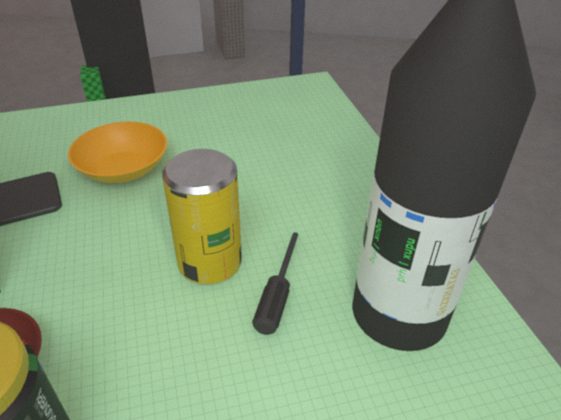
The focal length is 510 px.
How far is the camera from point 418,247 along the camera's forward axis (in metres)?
0.37

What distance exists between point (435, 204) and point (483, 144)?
51 millimetres

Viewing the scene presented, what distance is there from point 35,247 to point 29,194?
8.7cm

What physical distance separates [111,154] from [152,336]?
0.984ft

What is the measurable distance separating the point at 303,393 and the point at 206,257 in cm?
14.7

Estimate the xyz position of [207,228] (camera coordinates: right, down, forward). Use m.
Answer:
(-0.064, 0.016, 0.445)

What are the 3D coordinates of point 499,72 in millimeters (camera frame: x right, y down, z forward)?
(123, -77, 289)

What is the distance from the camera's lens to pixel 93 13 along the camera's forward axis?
1.67m

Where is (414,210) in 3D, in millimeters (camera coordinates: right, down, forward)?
(91, 1, 348)

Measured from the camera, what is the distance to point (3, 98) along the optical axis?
241.6 cm

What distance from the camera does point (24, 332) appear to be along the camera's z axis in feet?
1.43

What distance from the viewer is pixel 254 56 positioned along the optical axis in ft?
9.17

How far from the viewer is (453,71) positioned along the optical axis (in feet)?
0.96

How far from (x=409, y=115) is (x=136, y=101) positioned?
0.56 metres

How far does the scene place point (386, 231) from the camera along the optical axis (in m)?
0.38

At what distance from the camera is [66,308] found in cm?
47.3

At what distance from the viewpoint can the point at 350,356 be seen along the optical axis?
440 millimetres
